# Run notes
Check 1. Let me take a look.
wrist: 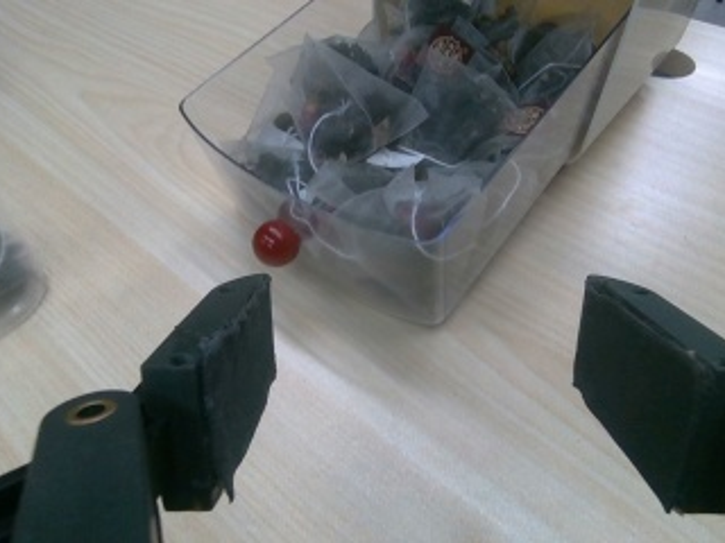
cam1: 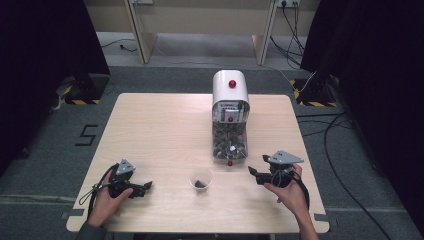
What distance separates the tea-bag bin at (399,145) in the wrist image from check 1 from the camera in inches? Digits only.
8.1

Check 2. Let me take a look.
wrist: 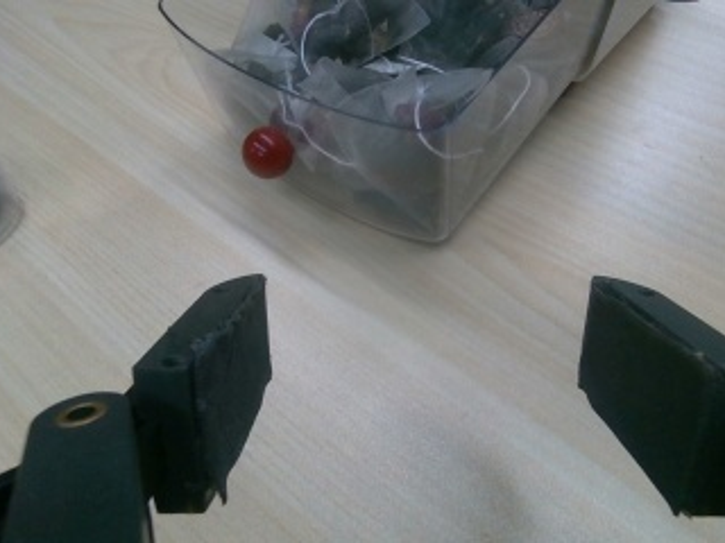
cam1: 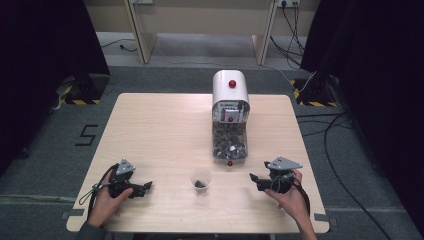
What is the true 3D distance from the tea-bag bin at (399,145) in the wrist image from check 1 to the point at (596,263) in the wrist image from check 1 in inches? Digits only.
4.0

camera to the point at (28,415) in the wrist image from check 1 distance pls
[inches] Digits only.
7.0

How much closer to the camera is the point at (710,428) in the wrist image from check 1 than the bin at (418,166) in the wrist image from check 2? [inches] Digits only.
3.1

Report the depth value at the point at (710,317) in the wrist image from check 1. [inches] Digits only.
7.6

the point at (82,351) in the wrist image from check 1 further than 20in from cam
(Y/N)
N

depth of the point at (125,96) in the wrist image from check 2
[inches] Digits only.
9.6

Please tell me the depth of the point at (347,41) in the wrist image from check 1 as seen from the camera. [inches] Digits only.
8.4

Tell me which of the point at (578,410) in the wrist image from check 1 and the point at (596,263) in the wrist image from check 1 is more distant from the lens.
point at (596,263) in the wrist image from check 1

